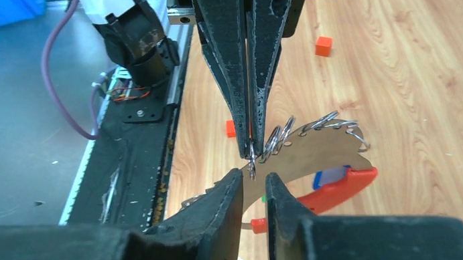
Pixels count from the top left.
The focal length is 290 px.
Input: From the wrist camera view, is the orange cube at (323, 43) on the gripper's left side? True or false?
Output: False.
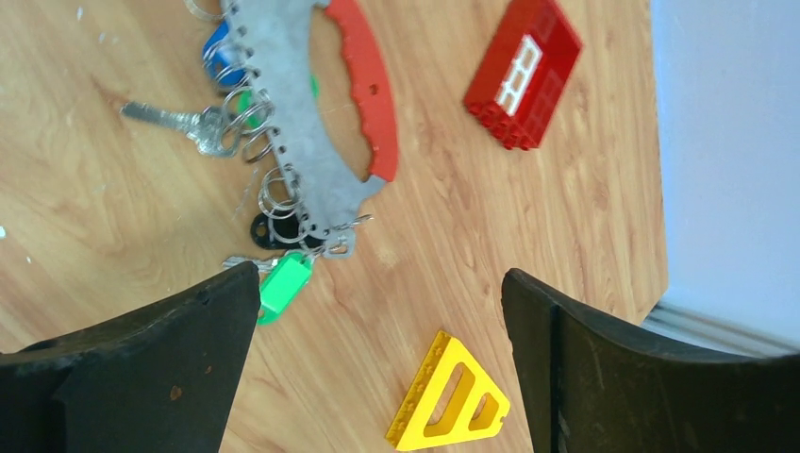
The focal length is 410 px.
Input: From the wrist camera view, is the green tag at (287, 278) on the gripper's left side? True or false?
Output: True.
